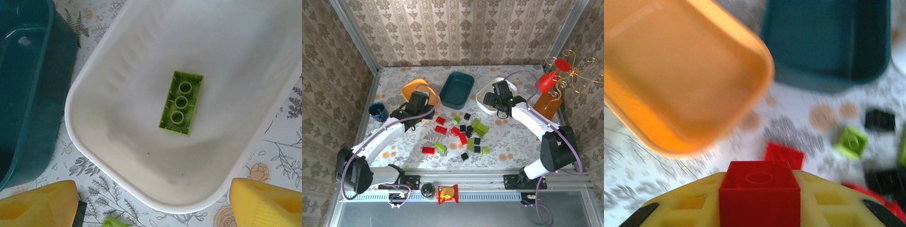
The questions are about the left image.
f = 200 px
Find the real distance, not the image one, between the white bin at (140,42) and the surface at (270,93). Measure in inches.
5.9 inches

The surface at (250,119): less than 10 inches from camera? Return a boolean.
true

Would you say the surface at (97,7) sits under 20 inches away from the camera? Return a boolean.
true

For my depth test, please say which of the surface at (59,134) and the surface at (283,95) is the farther object.
the surface at (59,134)

Let me check the distance from the surface at (33,177) to the surface at (59,134). Measure in inches.
2.3 inches

Less than 4.7 inches from the camera: is that where the white bin at (140,42) is? Return a boolean.
false

